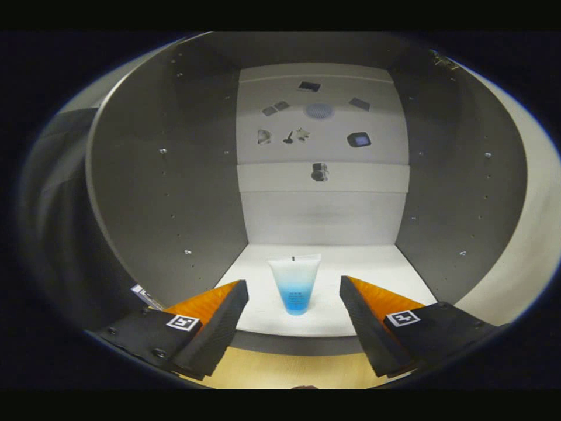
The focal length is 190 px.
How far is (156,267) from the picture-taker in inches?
7.25

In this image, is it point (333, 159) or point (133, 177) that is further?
point (333, 159)

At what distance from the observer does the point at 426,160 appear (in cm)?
25.4

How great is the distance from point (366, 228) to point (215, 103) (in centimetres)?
42.1

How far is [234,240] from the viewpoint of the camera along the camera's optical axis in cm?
38.3

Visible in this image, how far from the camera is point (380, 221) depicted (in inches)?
14.79

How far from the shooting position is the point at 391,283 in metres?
0.26

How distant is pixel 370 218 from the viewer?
0.38 metres

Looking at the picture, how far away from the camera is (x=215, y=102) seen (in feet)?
0.94

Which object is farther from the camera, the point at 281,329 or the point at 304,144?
the point at 304,144

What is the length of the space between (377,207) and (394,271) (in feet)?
0.51

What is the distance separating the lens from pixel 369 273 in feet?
0.97

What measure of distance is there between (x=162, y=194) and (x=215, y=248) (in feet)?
0.50

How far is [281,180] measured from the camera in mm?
388

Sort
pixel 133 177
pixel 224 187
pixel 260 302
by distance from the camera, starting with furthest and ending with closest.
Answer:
pixel 224 187 → pixel 260 302 → pixel 133 177

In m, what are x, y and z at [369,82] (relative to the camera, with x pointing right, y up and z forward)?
(0.177, 0.310, 0.279)

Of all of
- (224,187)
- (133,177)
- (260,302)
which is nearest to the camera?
(133,177)

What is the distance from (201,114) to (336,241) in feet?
1.28

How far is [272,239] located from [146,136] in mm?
347

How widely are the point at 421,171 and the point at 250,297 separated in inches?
15.17

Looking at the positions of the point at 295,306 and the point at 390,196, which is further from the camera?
the point at 390,196

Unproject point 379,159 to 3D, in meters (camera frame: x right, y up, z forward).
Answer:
(0.195, 0.120, 0.334)

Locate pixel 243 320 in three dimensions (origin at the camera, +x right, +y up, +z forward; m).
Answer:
(-0.053, -0.170, 0.218)
